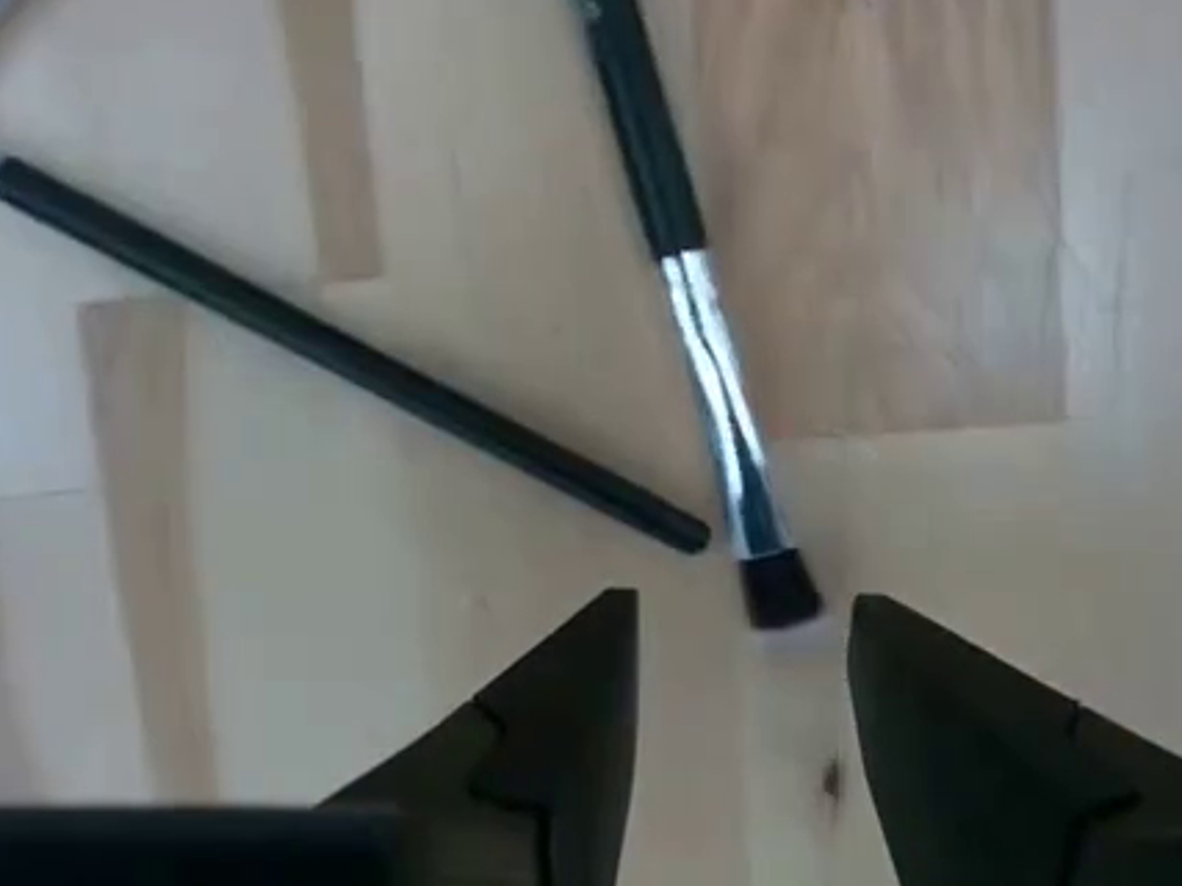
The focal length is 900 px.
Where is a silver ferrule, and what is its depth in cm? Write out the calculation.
Position in the image: (757, 524)
Edges: (679, 256), (765, 554)
Apparent size = sqrt((765 - 679)**2 + (554 - 256)**2) = 310 px
Physical size ~ 4.2 cm
Distance = focal length * physical size / apparent size = 900 * 4.2 / 310 = 12.2 cm
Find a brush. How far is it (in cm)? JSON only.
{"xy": [782, 593], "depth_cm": 12.3}
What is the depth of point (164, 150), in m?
0.12
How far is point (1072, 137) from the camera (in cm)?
11.5
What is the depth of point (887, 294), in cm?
11.9
